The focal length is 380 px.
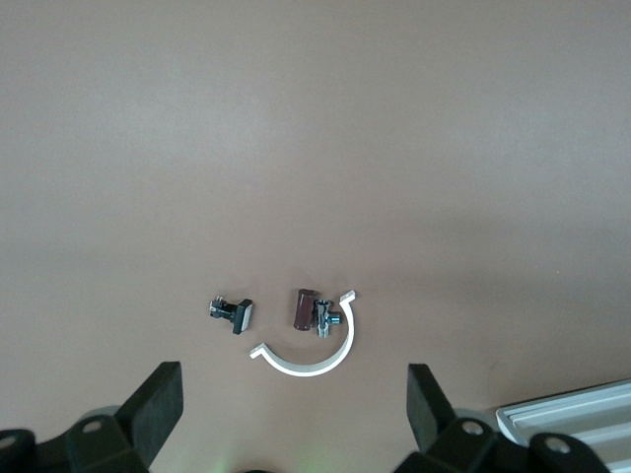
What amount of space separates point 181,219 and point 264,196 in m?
0.138

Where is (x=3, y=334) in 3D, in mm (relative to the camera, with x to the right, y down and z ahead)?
(-541, 161, 651)

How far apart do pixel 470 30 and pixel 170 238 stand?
0.547m

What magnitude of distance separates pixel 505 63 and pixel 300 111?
30.3 centimetres

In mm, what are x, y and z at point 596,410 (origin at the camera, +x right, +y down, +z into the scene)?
(457, 279, 622)

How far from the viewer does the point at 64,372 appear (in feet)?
2.174

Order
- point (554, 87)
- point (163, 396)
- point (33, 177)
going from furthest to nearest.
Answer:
1. point (33, 177)
2. point (554, 87)
3. point (163, 396)

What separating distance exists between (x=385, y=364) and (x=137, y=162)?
515mm

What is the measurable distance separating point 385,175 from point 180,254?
34.8 cm

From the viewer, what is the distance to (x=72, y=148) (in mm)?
586

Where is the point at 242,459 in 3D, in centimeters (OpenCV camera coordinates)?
(-13.9, 39.7, 68.6)

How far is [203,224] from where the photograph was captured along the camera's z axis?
60.5cm

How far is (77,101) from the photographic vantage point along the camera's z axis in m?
0.573

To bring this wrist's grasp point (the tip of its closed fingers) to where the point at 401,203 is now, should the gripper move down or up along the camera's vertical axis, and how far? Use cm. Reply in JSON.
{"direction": "up", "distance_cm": 12.0}

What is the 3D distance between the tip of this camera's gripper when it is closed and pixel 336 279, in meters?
0.453

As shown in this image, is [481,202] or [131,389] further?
[131,389]

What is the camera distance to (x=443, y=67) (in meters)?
0.549

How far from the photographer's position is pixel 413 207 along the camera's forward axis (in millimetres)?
589

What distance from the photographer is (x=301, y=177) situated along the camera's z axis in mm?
586

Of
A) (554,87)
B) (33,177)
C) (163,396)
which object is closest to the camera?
(163,396)

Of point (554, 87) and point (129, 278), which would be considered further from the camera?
point (129, 278)

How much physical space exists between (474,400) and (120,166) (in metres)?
0.698

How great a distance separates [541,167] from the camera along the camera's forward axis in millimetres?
572

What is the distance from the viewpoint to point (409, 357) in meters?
0.638

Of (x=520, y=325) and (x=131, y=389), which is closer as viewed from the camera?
(x=520, y=325)

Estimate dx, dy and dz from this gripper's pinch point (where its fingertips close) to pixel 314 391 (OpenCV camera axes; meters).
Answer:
(0.002, 0.198, 0.492)

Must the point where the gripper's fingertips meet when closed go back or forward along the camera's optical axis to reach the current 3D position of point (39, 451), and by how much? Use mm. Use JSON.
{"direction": "back", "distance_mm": 61}
